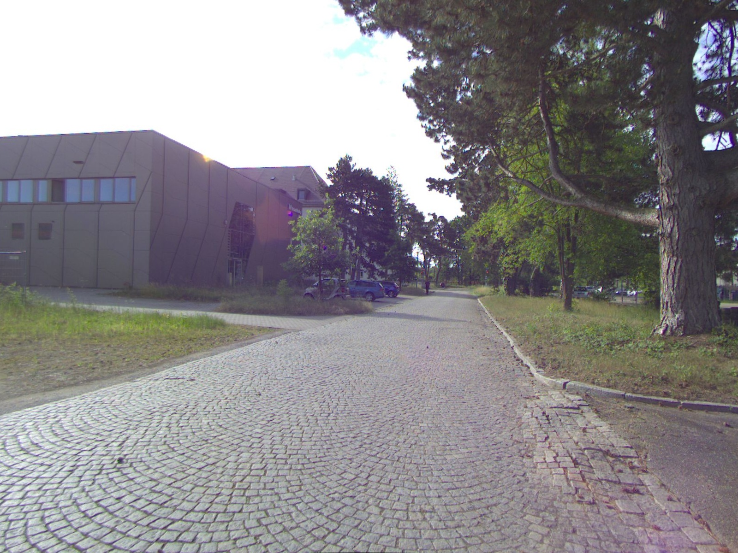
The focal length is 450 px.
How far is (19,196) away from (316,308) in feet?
90.4

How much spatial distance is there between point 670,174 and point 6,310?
1766 cm

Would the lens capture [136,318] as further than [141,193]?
No

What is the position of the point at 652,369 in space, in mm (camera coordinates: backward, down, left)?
(-6697, 1311, -4145)

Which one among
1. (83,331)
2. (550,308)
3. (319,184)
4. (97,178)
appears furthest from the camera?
(319,184)

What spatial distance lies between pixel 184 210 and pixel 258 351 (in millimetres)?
27483

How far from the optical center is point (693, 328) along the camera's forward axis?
345 inches

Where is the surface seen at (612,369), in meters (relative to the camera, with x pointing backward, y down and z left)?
(-6.77, 1.33, -3.60)

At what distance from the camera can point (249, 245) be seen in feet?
141

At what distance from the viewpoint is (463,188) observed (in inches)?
751

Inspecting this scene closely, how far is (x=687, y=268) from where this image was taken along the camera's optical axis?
8955 millimetres

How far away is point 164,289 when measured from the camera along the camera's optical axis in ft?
78.7

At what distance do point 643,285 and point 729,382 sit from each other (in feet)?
63.8

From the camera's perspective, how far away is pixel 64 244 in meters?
30.2

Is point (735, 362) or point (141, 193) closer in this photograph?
point (735, 362)

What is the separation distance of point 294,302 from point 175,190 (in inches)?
696

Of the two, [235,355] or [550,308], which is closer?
[235,355]

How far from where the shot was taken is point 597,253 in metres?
22.6

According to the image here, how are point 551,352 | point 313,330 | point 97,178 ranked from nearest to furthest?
point 551,352 < point 313,330 < point 97,178

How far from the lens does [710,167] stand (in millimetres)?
9059

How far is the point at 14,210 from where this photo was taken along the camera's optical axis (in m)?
31.0

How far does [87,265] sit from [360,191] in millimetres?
36560

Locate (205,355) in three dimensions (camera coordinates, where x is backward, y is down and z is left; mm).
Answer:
(-7951, 1343, 2894)
